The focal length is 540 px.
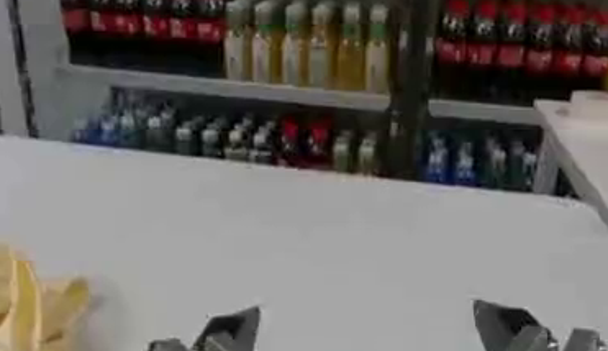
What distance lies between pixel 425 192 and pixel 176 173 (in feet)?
0.966

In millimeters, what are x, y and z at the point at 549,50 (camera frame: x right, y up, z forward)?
(604, 308, 1292)

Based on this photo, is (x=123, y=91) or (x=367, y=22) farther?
(x=123, y=91)

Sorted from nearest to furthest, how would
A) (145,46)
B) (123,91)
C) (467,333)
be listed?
(467,333) → (145,46) → (123,91)

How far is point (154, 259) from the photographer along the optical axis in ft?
1.561

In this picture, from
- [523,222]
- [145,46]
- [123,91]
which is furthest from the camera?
[123,91]

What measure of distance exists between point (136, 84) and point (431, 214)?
3.577ft

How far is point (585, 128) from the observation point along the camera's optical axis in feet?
3.186

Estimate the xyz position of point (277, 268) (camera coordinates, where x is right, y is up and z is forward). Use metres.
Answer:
(-0.021, -0.080, 0.471)

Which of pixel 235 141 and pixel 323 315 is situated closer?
pixel 323 315

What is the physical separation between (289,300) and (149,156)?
349mm

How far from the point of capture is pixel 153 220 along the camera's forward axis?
546mm

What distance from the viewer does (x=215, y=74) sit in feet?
4.755

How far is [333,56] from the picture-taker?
139.4 centimetres

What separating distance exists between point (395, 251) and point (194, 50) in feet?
3.625

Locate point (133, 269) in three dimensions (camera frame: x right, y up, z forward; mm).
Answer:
(-140, -78, 461)

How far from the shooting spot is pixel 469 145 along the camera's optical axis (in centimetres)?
149.8

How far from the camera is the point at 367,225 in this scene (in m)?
0.552

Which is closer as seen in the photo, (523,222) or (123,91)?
(523,222)

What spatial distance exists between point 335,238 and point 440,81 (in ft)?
3.103

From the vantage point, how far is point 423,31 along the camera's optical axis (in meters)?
1.224

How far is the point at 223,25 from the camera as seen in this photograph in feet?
4.679

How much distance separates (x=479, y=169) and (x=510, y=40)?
0.337 m
